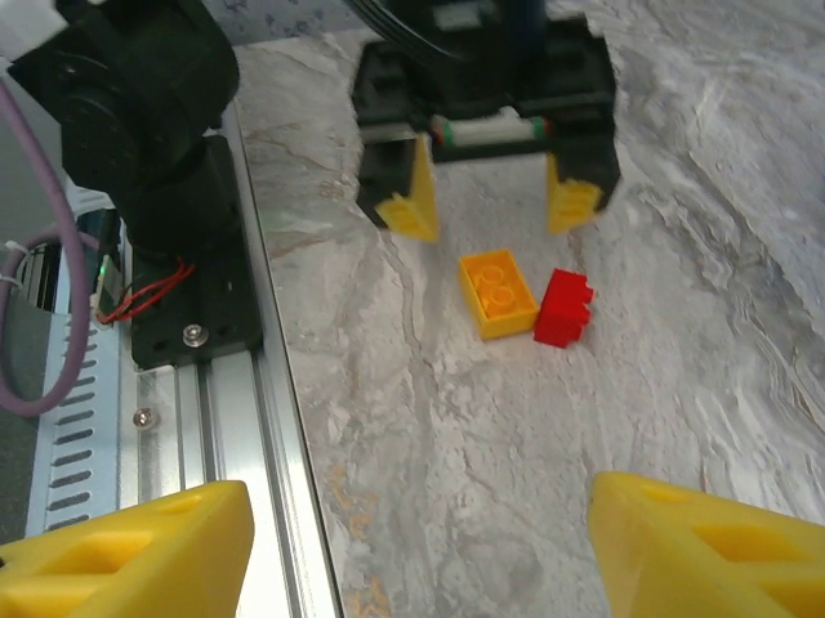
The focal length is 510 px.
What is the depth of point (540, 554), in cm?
22.6
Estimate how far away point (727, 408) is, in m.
0.269
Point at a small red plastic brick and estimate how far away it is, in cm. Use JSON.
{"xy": [562, 321], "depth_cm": 26.9}
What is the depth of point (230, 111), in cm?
42.4
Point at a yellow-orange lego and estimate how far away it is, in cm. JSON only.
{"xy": [503, 305], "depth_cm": 27.9}
